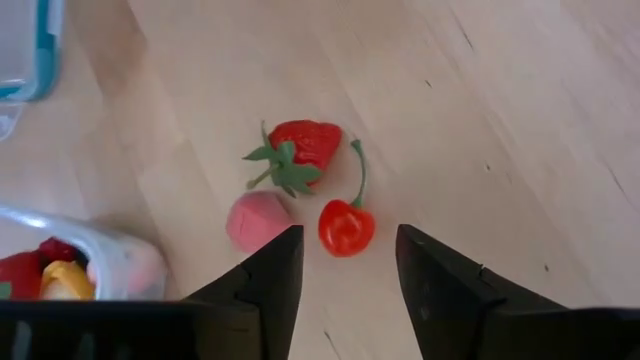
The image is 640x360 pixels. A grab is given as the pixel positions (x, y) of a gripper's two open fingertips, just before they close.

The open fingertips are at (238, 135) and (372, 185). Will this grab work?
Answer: Yes

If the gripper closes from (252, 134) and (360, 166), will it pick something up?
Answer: Yes

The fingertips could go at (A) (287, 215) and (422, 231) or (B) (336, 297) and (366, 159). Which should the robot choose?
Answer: B

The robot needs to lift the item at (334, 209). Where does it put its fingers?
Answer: [[347, 182], [350, 272]]

